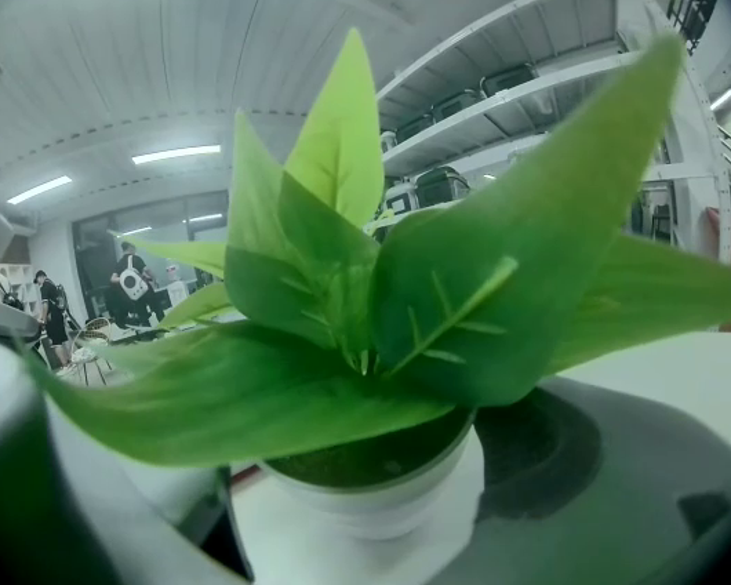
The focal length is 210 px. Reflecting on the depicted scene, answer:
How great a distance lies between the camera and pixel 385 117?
128.8cm

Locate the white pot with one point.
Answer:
[368, 518]

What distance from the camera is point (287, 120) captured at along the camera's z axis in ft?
7.22

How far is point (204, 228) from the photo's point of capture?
3417mm

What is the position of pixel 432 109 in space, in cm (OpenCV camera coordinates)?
(40.5, -103.9, 90.7)

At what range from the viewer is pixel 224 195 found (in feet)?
11.68

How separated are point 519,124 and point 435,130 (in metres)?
0.54

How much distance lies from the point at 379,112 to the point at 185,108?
2.29 metres

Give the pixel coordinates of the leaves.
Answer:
(368, 318)

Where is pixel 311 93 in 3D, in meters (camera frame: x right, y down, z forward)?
(-0.655, -2.435, 1.826)

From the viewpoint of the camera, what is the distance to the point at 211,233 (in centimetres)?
350.7

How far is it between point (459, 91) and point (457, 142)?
332mm

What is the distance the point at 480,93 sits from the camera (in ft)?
2.28

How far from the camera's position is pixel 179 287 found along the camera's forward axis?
2779 mm

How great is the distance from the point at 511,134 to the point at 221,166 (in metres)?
4.27

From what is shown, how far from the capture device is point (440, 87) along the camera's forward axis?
3.118 feet
